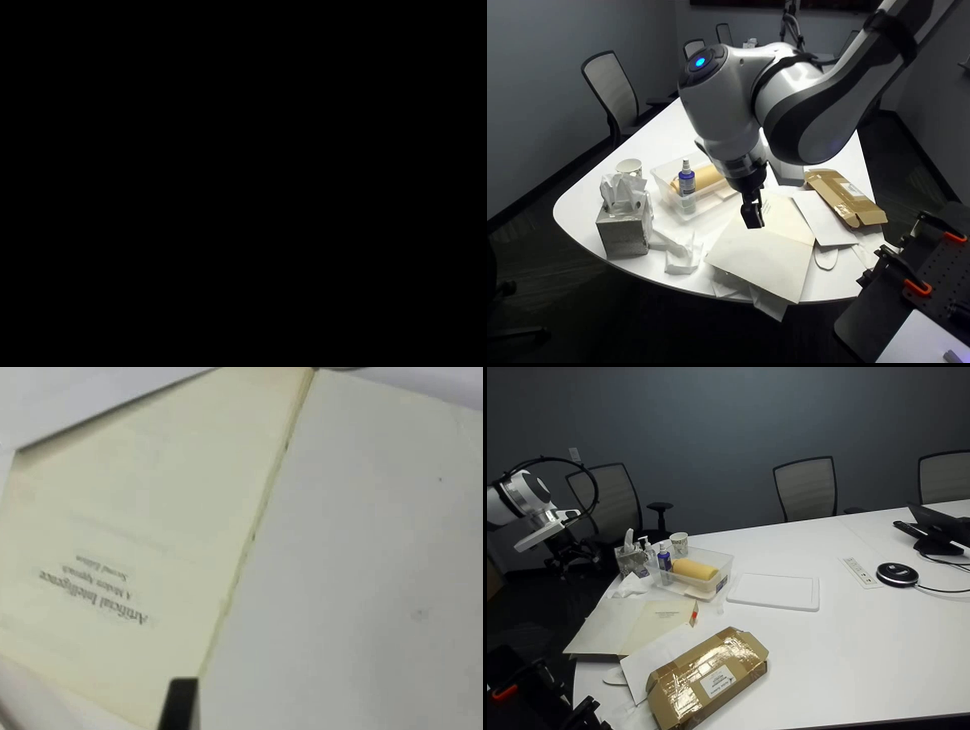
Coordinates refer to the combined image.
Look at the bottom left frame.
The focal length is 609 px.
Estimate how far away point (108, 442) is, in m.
0.39
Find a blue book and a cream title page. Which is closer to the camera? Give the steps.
Blue book: at (416, 537), depth ≈ 32.4 cm
Cream title page: at (110, 537), depth ≈ 39.2 cm
Compare the depths: 32.4 < 39.2
Closer: blue book
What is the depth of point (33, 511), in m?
0.41
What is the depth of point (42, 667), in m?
0.41
